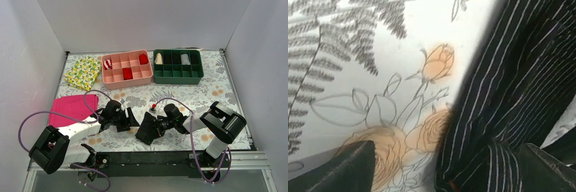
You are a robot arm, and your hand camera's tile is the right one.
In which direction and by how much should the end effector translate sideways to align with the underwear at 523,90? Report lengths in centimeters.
4.2 centimeters right, approximately.
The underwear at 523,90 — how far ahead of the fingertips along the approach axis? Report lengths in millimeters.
The underwear at 523,90: 44 millimeters.
